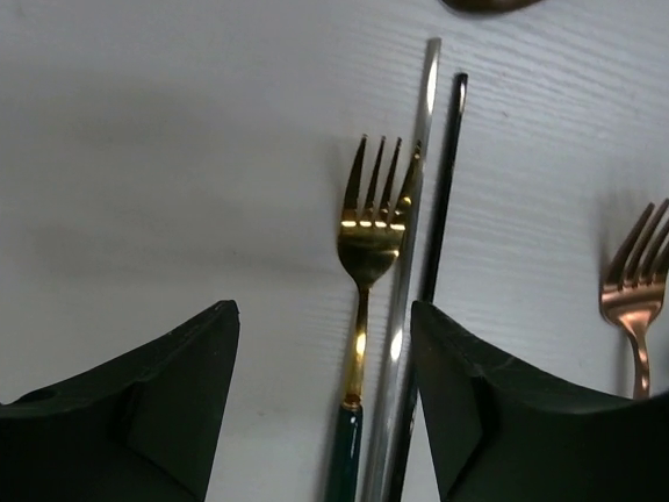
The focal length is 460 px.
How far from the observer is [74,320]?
0.574 ft

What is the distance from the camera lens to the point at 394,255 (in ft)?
0.561

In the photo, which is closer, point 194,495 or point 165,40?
point 194,495

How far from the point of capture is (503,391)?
7.3cm

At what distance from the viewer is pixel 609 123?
0.537 feet

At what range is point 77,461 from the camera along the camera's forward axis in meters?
0.061

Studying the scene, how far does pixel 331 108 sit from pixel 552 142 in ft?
0.266

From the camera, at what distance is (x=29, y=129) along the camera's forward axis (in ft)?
0.507

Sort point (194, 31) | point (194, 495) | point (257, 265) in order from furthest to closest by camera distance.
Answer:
point (257, 265), point (194, 31), point (194, 495)

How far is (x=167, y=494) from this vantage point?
0.302ft

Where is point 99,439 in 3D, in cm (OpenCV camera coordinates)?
(-3.5, 2.8, 6.7)

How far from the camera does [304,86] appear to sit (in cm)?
15.5

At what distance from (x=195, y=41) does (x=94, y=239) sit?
0.259 ft

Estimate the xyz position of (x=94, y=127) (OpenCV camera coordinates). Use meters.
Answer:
(-0.082, -0.042, 0.155)

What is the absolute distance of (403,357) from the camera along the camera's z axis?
187 millimetres

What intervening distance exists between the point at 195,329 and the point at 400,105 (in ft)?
0.331

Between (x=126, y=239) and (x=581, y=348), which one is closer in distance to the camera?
(x=126, y=239)

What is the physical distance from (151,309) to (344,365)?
0.261 feet

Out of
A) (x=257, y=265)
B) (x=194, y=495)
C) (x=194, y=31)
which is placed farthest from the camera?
(x=257, y=265)

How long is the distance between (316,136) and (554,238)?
100 mm

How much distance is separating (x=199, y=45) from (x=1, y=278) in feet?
0.370

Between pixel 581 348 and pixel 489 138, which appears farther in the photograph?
pixel 581 348

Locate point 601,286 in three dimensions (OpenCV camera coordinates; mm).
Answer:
(108, 14, 182)
